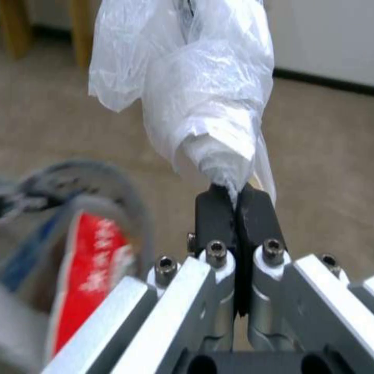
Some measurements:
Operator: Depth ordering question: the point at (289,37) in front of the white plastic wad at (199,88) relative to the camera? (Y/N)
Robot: N.
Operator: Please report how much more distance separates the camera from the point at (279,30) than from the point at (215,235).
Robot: 126.4 centimeters.
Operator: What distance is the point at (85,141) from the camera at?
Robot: 106.0 centimeters.
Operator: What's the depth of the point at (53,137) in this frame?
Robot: 105.4 centimeters.
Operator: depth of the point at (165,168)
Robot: 100.9 centimeters.
